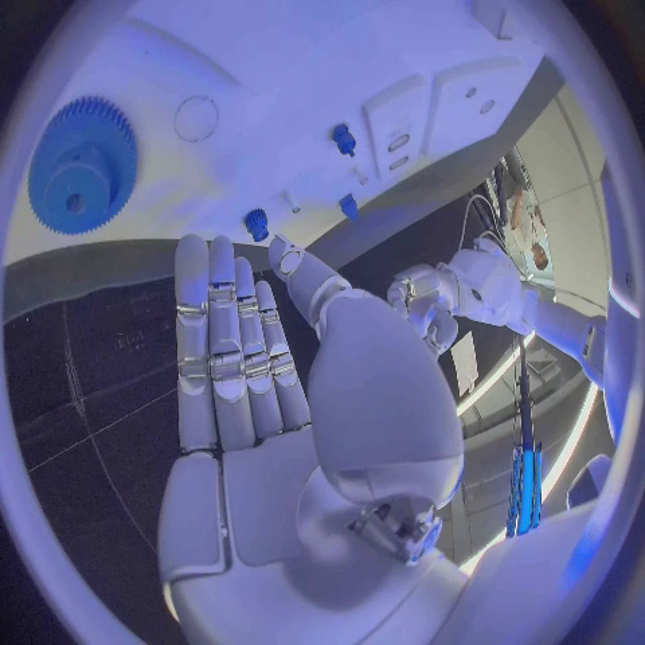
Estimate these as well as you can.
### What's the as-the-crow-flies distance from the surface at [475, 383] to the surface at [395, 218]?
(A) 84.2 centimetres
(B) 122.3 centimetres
(B)

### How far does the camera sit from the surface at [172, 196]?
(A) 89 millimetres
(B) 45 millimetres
(A)

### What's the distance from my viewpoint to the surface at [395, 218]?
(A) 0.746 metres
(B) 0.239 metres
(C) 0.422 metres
(C)

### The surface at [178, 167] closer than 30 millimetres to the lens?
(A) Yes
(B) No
(B)

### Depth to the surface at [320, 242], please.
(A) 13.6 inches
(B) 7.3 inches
(A)

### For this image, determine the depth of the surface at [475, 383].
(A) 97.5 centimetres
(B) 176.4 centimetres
(A)

